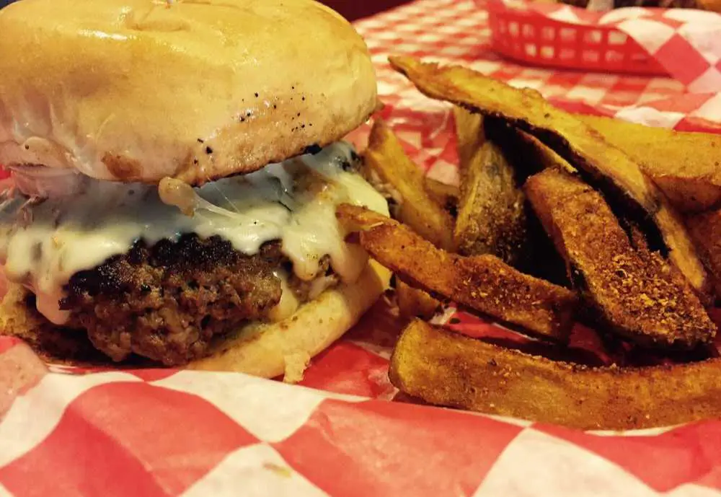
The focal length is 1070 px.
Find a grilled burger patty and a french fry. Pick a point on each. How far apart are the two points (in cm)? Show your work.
Grilled burger patty: at (175, 297), depth ≈ 29.8 cm
French fry: at (565, 146), depth ≈ 30.6 cm
Offset across the image ≈ 11.8 cm
Depth offset = 30.6 - 29.8 = 0.8 cm
Total distance = sqrt(offset across the image^2 + depth offset^2) = sqrt(11.8^2 + 0.8^2) = 11.8 cm
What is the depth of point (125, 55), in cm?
28.4
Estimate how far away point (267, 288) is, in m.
0.303
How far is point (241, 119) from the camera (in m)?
0.291
